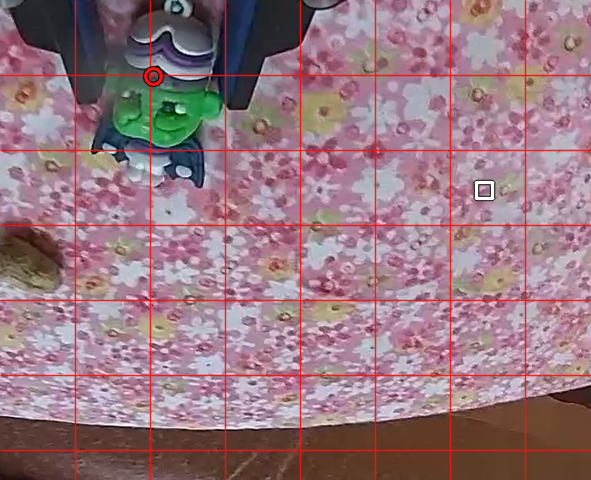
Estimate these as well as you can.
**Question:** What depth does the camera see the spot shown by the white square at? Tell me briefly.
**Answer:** Depth: 150 mm.

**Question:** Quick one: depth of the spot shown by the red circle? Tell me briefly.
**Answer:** Estimated at 105 mm.

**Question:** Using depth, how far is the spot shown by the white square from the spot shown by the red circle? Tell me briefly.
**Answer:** Looks like 101 mm.

